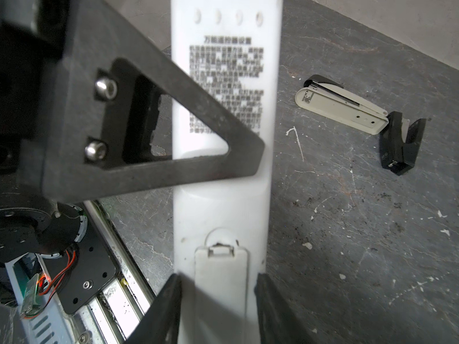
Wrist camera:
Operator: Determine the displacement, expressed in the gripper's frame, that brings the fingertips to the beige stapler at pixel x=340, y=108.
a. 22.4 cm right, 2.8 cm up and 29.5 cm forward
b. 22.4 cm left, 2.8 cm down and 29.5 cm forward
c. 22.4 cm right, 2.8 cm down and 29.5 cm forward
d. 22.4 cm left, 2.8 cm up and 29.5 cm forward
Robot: a. 22.4 cm right, 2.8 cm up and 29.5 cm forward
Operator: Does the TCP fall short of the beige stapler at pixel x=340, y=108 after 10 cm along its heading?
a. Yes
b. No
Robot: a. Yes
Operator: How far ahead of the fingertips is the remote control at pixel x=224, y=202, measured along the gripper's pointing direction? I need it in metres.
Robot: 0.007 m.
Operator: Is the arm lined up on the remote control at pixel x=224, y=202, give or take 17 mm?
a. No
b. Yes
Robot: a. No
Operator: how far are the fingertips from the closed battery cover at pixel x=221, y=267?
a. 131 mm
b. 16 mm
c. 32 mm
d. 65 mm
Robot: b. 16 mm
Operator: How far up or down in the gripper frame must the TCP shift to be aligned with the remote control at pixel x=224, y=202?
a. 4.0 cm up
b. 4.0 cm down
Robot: a. 4.0 cm up
